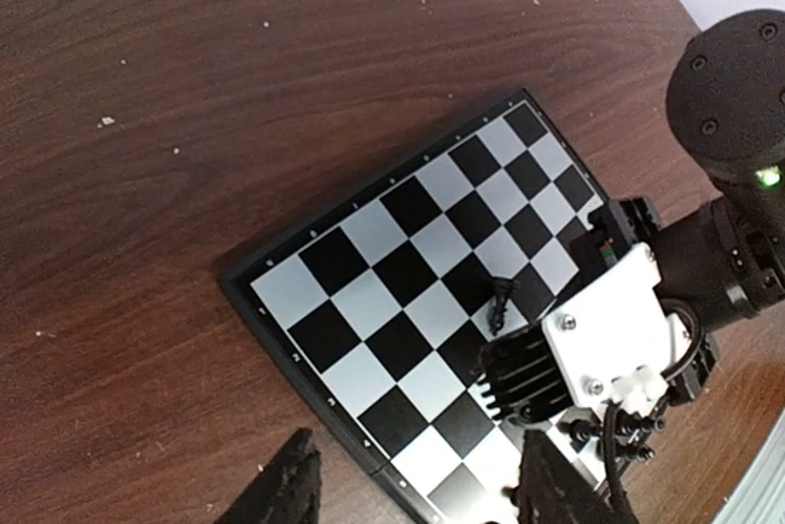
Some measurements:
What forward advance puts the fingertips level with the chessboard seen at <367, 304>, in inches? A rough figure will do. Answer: Approx. 6 in.
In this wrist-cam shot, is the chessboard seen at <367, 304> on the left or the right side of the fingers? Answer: Left, judging by the image.
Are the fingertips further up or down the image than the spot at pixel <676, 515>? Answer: The fingertips are further up in the image.
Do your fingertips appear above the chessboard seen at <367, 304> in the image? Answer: No.
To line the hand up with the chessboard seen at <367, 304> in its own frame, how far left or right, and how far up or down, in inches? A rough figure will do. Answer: The gripper should go 1 in left and 3 in down.
